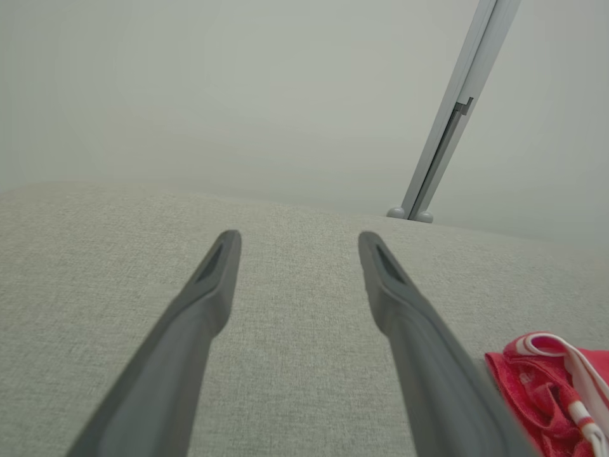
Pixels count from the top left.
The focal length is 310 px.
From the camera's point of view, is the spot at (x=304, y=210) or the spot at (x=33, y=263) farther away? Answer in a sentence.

I think the spot at (x=304, y=210).

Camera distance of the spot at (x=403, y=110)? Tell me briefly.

Looks like 0.610 m.

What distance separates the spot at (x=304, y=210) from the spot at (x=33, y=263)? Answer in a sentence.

It's about 0.278 m.

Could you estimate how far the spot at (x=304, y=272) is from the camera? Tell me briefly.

About 0.289 m from the camera.

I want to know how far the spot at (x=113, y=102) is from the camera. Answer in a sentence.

I'd say 0.621 m.

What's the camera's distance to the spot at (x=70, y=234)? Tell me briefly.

Depth: 0.292 m.

